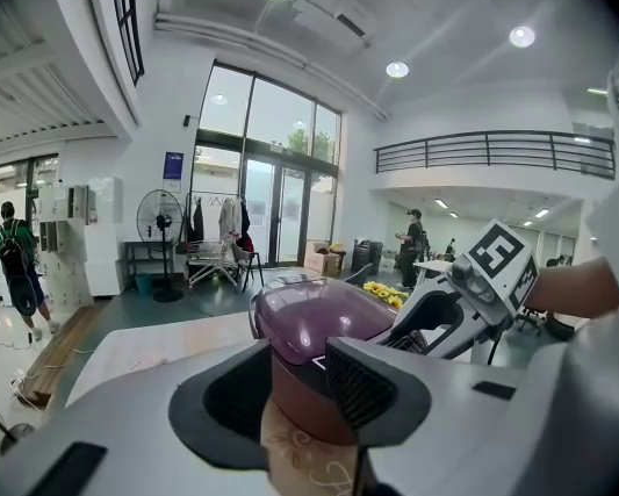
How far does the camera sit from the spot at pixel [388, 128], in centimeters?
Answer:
Roughly 449 cm from the viewpoint.
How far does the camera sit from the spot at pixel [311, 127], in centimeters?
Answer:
Roughly 395 cm from the viewpoint.
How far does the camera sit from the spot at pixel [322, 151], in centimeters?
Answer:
Roughly 429 cm from the viewpoint.
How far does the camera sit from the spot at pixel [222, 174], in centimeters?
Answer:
Roughly 296 cm from the viewpoint.
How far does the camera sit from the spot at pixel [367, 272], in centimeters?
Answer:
Roughly 148 cm from the viewpoint.
